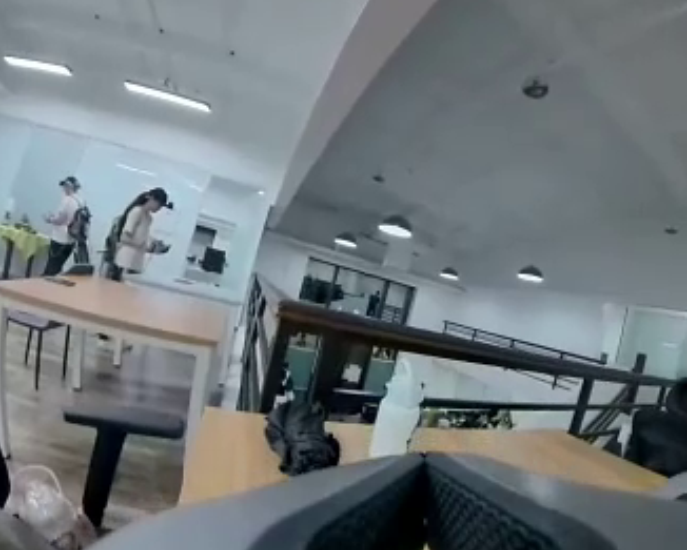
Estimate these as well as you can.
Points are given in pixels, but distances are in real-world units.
how far the spot at (538,43) from the spot at (361,150) 9.7 ft
how far the spot at (327,224) from the spot at (599,228) 17.1 ft
how far the spot at (485,83) from the spot at (327,422) 11.2 ft
What's the distance to the spot at (327,422) from the camera position? 2.4 ft
Guess how far the spot at (599,228) is from the lens. 14.0 ft
How far back from the lens is the spot at (538,43)? 6.8 ft
Along the viewing direction, how far away is the spot at (662,169)? 8.3 ft
Out of the spot at (485,83) and the spot at (327,224), which is closer in? The spot at (485,83)
